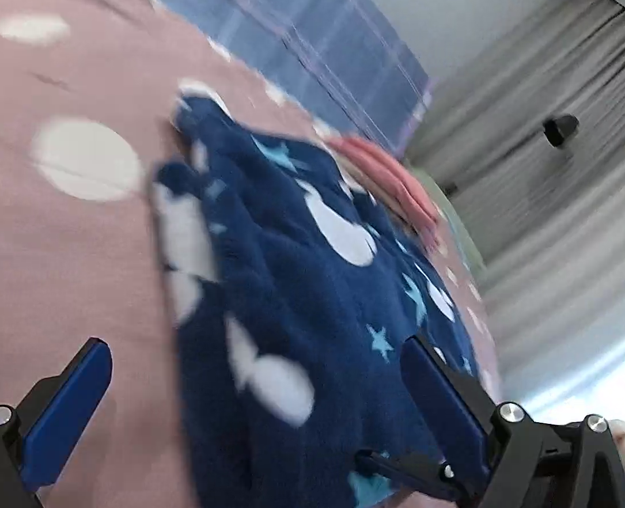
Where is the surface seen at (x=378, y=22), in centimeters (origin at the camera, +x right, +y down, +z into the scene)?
(28.2, -85.4, 110.9)

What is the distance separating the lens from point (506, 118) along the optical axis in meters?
1.423

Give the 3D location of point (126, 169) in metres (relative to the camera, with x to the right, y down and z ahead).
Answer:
(-0.106, -0.049, 0.179)

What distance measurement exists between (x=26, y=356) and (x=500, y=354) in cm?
151.6

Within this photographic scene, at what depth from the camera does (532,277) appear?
125.8 centimetres

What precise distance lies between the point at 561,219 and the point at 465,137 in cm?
61.7

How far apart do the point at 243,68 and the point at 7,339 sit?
78.9 centimetres

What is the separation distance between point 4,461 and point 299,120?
2.963 ft

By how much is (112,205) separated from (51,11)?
25.5 centimetres

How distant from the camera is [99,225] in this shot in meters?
0.146

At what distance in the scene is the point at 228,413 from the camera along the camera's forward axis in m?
0.134

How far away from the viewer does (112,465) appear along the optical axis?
0.094 metres

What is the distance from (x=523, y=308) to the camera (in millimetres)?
1255

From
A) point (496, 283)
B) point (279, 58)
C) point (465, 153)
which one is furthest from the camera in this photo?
point (465, 153)

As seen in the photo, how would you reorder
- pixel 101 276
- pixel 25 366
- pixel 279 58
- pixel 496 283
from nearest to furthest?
pixel 25 366, pixel 101 276, pixel 279 58, pixel 496 283

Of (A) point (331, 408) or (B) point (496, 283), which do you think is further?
(B) point (496, 283)

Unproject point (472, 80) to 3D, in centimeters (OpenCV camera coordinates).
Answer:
(86.7, -87.0, 155.2)

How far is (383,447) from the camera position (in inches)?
6.61

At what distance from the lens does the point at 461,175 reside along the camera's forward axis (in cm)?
154.1

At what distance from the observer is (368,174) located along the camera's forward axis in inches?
25.74

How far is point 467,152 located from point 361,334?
1.614 meters

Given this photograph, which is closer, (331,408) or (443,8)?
(331,408)
